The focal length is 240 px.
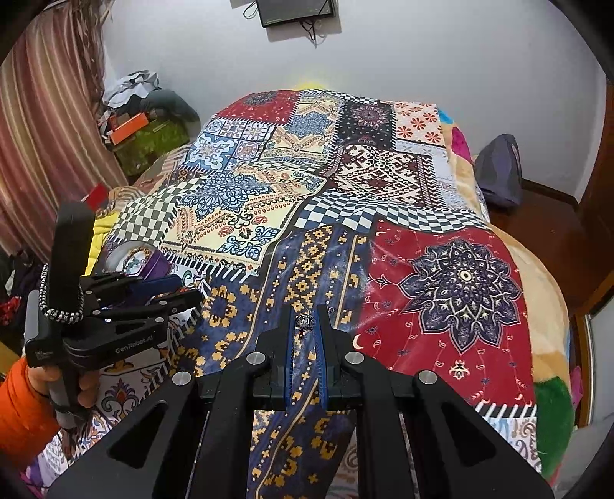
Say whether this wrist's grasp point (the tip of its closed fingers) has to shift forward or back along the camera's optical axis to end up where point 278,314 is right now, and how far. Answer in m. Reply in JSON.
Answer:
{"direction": "forward", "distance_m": 0.074}

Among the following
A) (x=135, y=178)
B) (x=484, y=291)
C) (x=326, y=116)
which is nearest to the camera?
(x=484, y=291)

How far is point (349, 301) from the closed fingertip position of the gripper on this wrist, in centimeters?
7.6

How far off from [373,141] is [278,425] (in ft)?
1.821

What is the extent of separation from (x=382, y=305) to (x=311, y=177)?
260 millimetres

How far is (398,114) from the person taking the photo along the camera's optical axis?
1.649 ft

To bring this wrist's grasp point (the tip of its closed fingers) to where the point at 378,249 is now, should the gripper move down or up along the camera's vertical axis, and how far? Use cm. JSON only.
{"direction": "up", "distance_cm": 4.1}

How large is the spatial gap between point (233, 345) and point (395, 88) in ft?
4.603

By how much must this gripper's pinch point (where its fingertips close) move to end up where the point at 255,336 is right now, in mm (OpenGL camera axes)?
(-40, -38, -73)

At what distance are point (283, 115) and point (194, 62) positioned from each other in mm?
1216

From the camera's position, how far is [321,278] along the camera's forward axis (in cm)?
20.6

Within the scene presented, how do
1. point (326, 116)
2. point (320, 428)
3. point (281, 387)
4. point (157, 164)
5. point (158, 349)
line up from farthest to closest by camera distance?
point (157, 164) > point (326, 116) > point (158, 349) > point (320, 428) > point (281, 387)

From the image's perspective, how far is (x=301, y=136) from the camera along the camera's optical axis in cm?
53.7

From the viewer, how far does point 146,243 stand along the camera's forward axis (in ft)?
0.849

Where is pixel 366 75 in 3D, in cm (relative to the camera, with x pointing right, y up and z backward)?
(37.1, 97.6, -99.0)

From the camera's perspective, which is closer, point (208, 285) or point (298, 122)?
point (208, 285)

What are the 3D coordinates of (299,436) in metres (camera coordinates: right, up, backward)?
(0.000, -0.121, -0.124)

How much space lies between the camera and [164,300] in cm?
18.6

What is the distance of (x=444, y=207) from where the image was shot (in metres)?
0.326

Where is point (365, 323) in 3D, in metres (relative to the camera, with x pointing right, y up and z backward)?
(0.054, -0.056, -0.182)

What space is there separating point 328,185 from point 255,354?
33.5 centimetres

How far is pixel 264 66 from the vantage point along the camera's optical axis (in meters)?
1.081

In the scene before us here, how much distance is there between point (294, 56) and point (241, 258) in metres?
1.359

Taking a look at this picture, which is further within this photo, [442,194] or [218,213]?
[442,194]

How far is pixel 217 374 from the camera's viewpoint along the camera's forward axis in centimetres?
7.2

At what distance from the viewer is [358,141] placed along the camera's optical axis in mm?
495

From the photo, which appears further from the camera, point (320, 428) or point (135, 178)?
point (135, 178)
